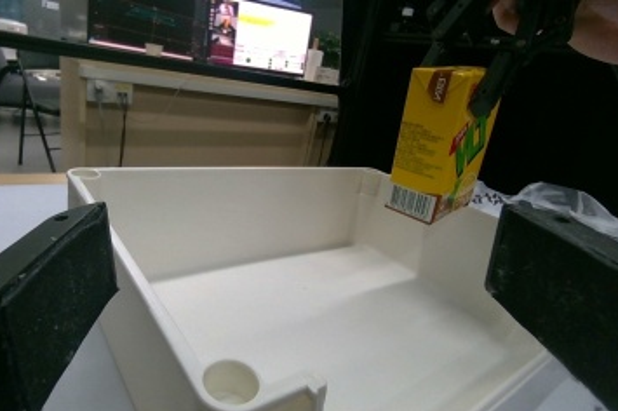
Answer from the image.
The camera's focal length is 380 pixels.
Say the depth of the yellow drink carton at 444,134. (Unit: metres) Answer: 0.257 m
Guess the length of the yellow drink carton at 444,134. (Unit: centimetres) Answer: 10.8 cm
